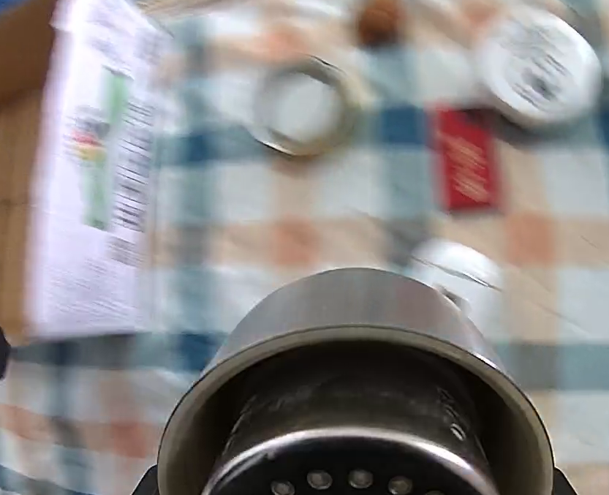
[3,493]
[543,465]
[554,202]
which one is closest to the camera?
[543,465]

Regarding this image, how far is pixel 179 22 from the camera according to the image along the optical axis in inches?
11.28

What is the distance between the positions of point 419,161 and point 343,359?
168mm

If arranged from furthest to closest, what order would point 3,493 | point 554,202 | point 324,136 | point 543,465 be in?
point 3,493, point 324,136, point 554,202, point 543,465

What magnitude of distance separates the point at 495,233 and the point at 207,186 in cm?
16.0

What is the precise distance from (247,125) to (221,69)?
4.9cm

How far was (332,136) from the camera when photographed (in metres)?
0.237

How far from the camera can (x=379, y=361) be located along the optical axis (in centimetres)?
7.2

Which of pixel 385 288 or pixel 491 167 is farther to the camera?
pixel 491 167

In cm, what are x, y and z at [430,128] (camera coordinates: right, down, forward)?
(6.3, -6.3, 22.0)

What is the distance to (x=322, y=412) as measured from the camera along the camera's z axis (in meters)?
0.059

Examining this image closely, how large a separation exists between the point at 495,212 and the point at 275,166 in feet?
0.392

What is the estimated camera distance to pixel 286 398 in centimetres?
6.5

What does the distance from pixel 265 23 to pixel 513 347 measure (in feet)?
0.790

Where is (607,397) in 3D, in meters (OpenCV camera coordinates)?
(0.147, 0.070, 0.172)

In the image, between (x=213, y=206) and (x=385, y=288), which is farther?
(x=213, y=206)

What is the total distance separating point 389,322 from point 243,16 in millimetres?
269

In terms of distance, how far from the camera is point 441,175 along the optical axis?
215 mm

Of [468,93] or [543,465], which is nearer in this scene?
[543,465]

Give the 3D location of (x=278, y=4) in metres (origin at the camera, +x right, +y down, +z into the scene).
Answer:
(-0.020, -0.159, 0.262)

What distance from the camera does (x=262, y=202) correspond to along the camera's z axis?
0.803 feet

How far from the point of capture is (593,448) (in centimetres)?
17.0

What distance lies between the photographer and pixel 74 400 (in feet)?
0.891
